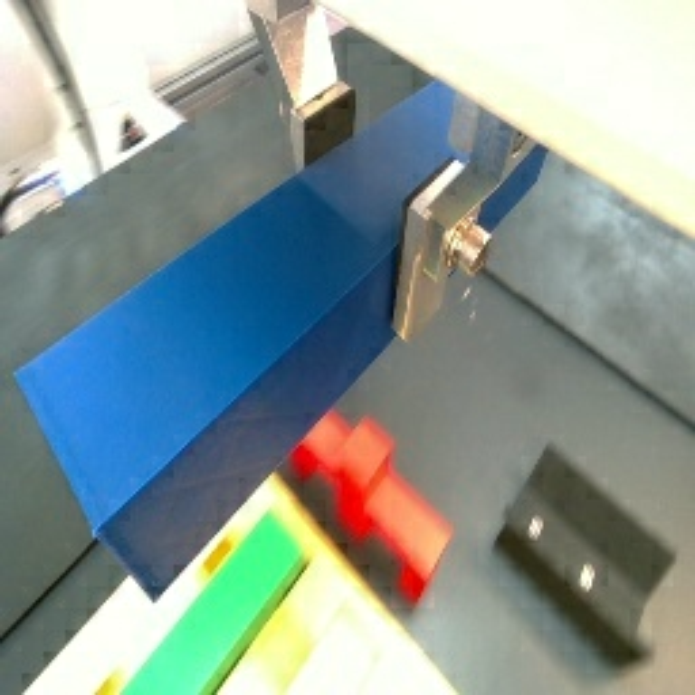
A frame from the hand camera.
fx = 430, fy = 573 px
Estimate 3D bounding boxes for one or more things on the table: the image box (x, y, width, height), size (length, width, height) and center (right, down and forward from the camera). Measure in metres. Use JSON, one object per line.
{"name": "red plastic part", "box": [290, 410, 163, 193], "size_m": [0.150, 0.041, 0.098], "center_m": [0.014, 0.093, 0.369]}
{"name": "black metal bracket", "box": [497, 448, 179, 217], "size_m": [0.118, 0.090, 0.049], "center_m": [0.207, 0.135, 0.375]}

